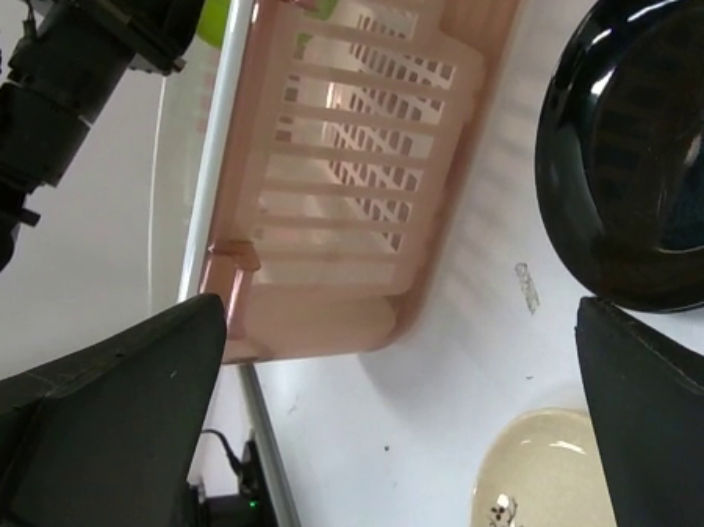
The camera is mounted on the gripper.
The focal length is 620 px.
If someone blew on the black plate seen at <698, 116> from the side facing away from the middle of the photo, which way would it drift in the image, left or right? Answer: left
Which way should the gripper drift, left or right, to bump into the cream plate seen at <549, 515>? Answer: right
